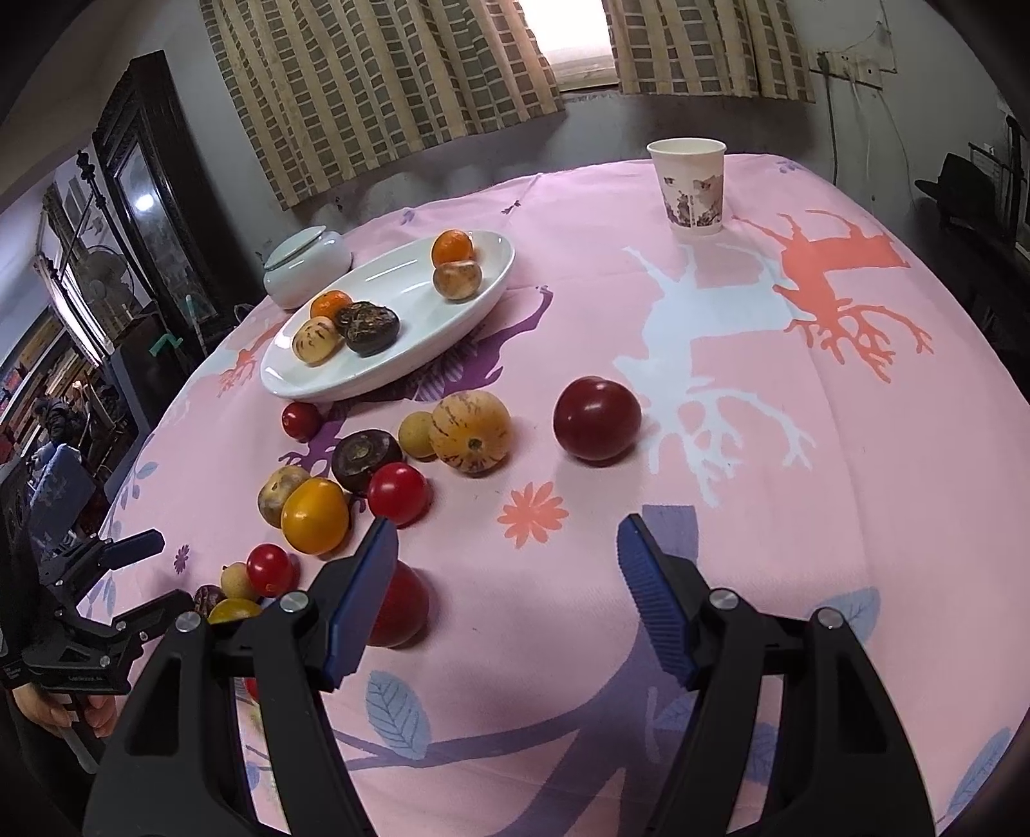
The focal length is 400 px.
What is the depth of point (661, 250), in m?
0.30
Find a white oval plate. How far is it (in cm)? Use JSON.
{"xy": [413, 306], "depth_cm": 35.1}
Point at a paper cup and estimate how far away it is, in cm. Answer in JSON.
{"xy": [692, 188], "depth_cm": 26.6}
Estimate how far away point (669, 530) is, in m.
0.15
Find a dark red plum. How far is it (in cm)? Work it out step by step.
Position in the image: (597, 419)
Opposite edges: (554, 410), (639, 431)
Size in pixels = sqrt((639 - 554)**2 + (431 - 410)**2) = 88 px
True size ~ 4.0 cm
Depth = focal length * true size / size in pixels = 400 * 4.0 / 88 = 18.2 cm
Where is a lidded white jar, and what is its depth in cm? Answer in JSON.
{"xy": [308, 264], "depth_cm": 45.7}
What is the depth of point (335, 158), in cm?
88.2
